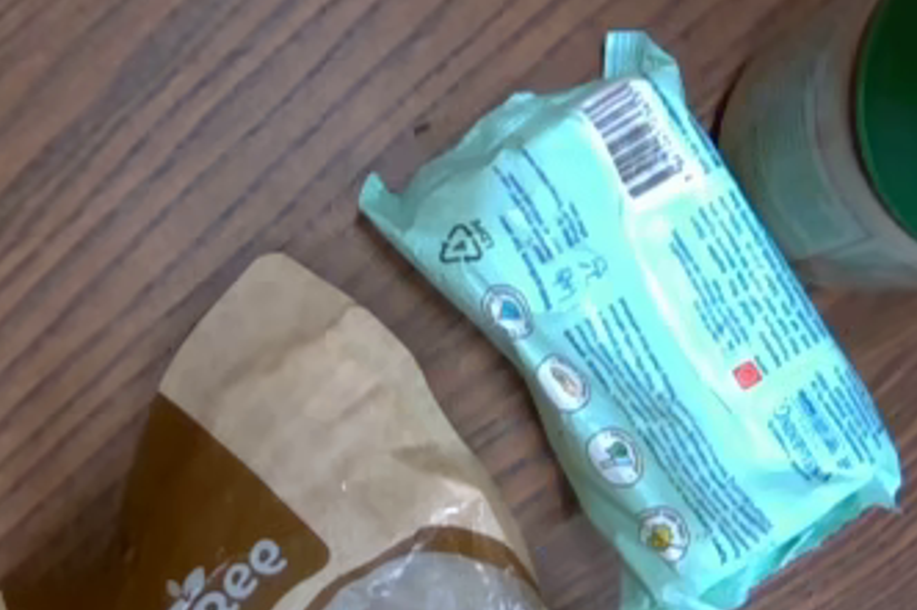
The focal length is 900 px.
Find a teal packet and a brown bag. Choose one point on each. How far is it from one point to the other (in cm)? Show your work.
Teal packet: pixel (644, 324), depth ≈ 20.1 cm
Brown bag: pixel (216, 572), depth ≈ 18.7 cm
Gap in the image plane ≈ 10.8 cm
Depth gap = 20.1 - 18.7 = 1.4 cm
Distance = √(gap in the image plane² + depth gap²) = √(10.8² + 1.4²) = 10.9 cm
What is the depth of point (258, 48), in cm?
21.9
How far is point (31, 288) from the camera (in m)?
0.223
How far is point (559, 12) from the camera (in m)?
0.220
